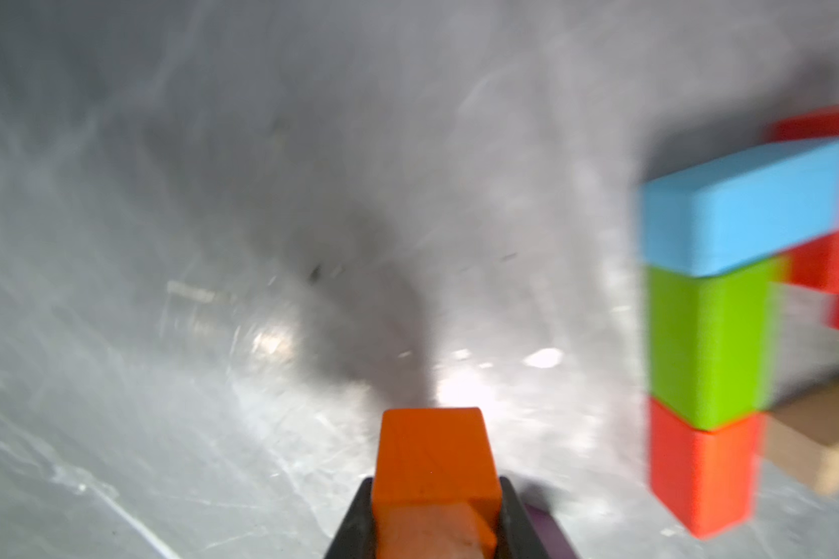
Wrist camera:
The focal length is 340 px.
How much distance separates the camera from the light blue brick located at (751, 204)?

It's 106 millimeters away.

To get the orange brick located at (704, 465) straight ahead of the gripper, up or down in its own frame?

It's down.

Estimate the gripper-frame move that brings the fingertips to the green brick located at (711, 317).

Move 92 millimeters right, 31 millimeters up and 40 millimeters forward.

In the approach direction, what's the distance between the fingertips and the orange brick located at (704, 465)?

Roughly 33 millimeters ahead of the tips.

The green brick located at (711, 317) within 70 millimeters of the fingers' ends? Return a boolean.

False

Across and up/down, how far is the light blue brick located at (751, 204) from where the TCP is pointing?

Move 96 millimeters right and 66 millimeters up.

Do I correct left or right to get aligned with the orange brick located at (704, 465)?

Confirmed: right.

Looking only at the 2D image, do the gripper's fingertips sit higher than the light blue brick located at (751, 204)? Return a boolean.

False.

